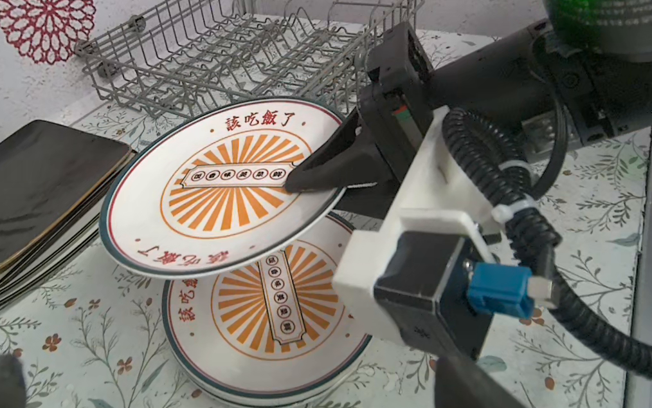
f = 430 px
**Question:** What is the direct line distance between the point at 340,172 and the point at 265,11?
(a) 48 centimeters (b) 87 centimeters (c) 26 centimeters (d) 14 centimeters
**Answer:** b

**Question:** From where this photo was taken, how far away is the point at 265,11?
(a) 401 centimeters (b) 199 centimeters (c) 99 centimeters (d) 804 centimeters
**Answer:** c

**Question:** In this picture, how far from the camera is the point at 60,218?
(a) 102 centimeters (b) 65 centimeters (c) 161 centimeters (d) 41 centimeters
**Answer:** d

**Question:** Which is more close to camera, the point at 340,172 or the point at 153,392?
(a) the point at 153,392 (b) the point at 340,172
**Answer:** b

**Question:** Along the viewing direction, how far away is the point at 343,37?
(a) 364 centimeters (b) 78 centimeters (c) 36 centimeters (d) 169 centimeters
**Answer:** b

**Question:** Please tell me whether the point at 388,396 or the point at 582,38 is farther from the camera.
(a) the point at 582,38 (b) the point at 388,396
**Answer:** b

